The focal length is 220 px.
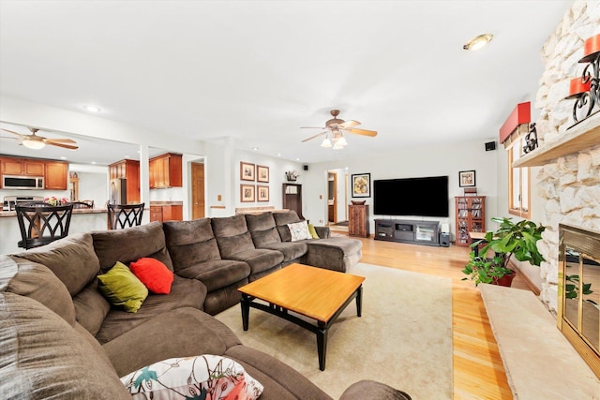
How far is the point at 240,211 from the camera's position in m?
5.48

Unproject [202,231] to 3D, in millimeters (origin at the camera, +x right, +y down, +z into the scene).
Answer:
(-1222, 398, 2801)

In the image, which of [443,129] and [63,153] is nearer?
[443,129]

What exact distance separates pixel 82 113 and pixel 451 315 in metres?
5.31

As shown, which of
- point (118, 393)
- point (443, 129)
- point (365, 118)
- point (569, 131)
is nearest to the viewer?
point (118, 393)

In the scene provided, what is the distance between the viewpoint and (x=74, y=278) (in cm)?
131

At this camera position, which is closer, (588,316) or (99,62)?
(588,316)

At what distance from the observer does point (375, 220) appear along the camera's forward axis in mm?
6117

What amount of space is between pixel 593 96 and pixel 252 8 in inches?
77.5

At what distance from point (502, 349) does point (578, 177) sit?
1.18 m

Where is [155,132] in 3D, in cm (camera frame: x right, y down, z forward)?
(-264, -123, 409)

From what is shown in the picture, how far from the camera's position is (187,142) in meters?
4.62

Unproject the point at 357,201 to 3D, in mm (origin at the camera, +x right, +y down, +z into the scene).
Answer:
(1704, 55, 6637)

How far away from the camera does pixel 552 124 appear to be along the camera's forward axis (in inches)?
65.6

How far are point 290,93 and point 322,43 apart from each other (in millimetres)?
892

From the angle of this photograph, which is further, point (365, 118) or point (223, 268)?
point (365, 118)

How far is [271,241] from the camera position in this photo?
365 centimetres

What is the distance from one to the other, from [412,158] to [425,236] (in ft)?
6.72

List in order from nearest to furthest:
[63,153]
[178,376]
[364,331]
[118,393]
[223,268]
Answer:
[118,393], [178,376], [364,331], [223,268], [63,153]

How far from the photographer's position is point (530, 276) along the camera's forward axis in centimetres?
284

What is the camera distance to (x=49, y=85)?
8.00ft

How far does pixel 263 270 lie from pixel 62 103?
11.0ft

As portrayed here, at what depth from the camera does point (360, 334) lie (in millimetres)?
1953
